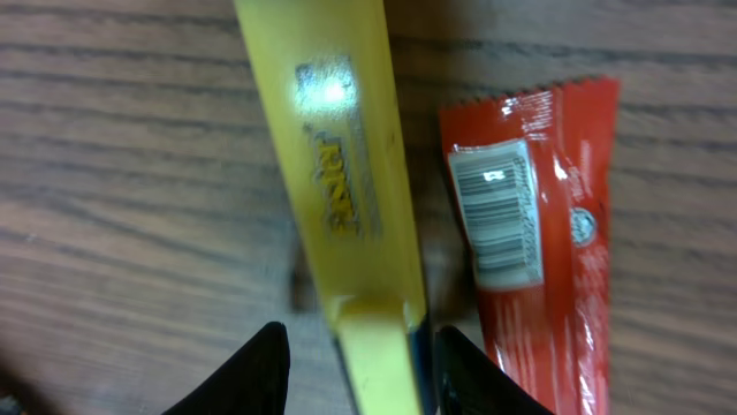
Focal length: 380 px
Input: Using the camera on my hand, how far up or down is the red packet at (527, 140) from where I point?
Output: 52 millimeters up
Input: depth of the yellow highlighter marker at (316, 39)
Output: 60 millimeters
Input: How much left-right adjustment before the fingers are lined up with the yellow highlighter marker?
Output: 8 millimeters left
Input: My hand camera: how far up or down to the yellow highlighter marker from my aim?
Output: 70 millimeters up
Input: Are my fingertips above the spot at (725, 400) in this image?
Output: yes
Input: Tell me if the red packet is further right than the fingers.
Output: yes
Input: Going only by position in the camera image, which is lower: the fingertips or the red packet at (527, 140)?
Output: the fingertips
